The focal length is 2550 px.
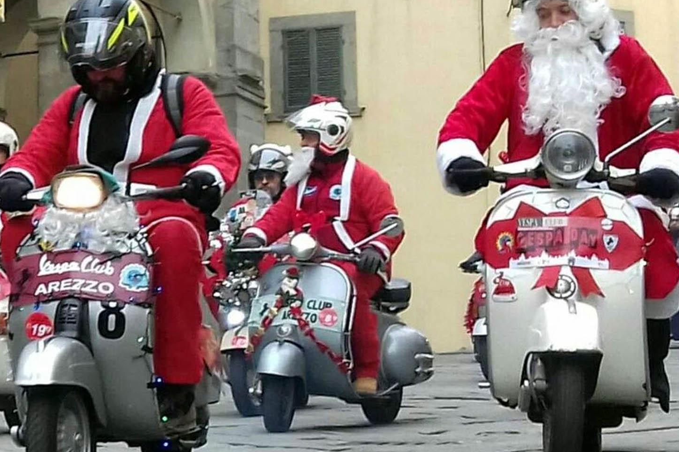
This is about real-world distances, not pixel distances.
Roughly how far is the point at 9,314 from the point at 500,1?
24.2 metres

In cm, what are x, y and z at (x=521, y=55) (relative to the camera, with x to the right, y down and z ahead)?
(67, -63, 941)

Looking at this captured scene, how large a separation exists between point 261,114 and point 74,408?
23.1 meters

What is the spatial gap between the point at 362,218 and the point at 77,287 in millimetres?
5643

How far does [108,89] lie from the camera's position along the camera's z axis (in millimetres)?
8424

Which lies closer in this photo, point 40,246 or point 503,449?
point 40,246

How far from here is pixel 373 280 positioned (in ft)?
42.9

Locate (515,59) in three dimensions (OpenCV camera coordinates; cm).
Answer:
(65, -62, 941)

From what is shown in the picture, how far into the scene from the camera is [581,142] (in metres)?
8.27

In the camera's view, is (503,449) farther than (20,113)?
No

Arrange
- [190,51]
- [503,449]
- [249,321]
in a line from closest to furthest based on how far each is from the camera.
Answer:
1. [503,449]
2. [249,321]
3. [190,51]

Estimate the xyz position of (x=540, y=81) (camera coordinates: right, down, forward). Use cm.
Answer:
(72, -52, 919)

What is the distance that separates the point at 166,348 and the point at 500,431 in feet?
13.6

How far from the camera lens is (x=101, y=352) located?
777cm

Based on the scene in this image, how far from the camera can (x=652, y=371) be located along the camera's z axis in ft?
30.1

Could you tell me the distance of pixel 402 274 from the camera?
101ft

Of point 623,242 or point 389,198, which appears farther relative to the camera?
point 389,198

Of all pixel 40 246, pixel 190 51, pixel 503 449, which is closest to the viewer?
pixel 40 246

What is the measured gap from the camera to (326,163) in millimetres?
13413

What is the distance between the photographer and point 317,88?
105 ft

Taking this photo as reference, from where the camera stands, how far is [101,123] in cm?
857

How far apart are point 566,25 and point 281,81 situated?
23.1 meters

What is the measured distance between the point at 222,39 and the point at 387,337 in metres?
16.3
